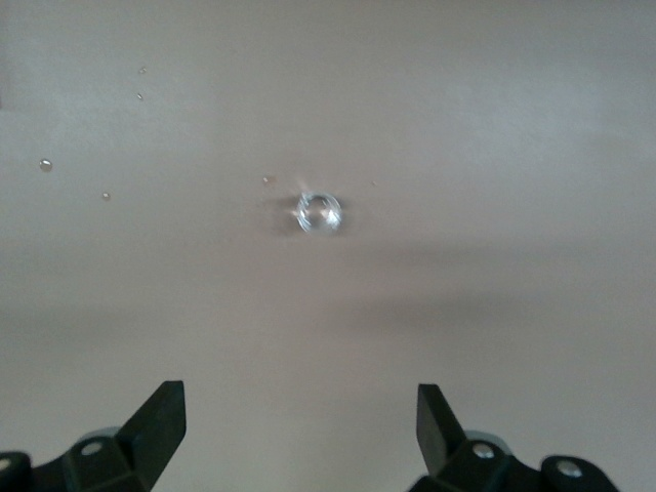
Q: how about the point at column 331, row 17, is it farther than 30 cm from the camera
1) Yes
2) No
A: 1
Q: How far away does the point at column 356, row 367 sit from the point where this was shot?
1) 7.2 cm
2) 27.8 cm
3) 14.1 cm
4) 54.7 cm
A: 4
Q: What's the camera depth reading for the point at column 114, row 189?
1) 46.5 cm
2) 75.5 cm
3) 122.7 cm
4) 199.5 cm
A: 1
